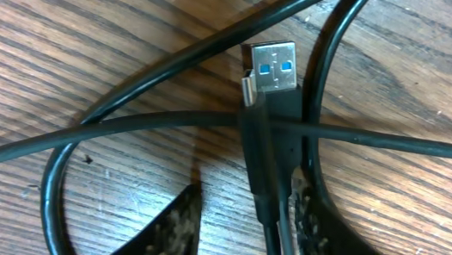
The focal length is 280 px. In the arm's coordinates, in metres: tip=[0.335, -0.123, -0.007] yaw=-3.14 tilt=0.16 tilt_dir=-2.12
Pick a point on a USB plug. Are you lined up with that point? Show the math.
USB plug: pixel (272, 70)
Where the gripper would land: (248, 195)
Gap right in the image: about 0.006 m
Gap up in the image: about 0.046 m
Image right, in the arm's axes = (cos(yaw), sin(yaw)) = (cos(-3.14), sin(-3.14)) = (-1.000, -0.002)
Image up, in the arm's axes = (-sin(yaw), cos(yaw)) = (0.002, -1.000)
Move = gap right * image right + gap up * image up = 0.006 * (-1.000, -0.002) + 0.046 * (0.002, -1.000) = (-0.006, -0.046) m
New position = tip + move = (0.335, -0.123) + (-0.006, -0.046) = (0.329, -0.169) m
Distance to move = sqrt((-0.006)^2 + (-0.046)^2) = 0.046 m
Lined up (within 0.02 m)? 0.046 >= 0.02, so no
